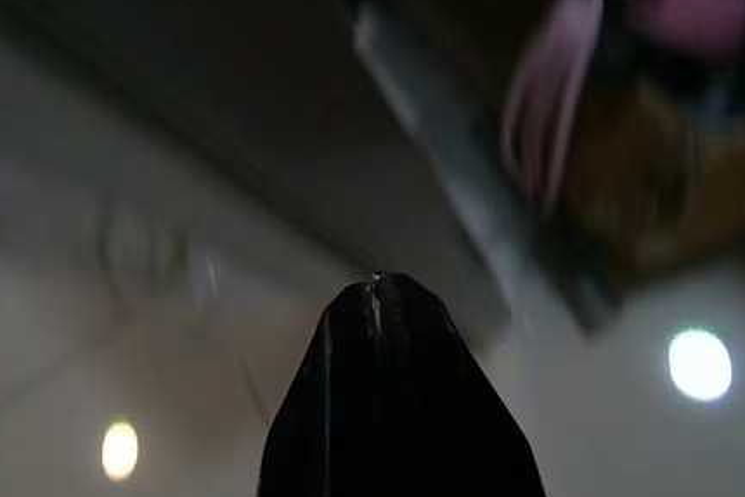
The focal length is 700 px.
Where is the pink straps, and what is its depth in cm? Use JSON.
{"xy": [543, 101], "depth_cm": 45.7}
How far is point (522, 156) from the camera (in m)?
0.53
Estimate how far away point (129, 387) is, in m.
0.88
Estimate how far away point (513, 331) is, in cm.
73.3
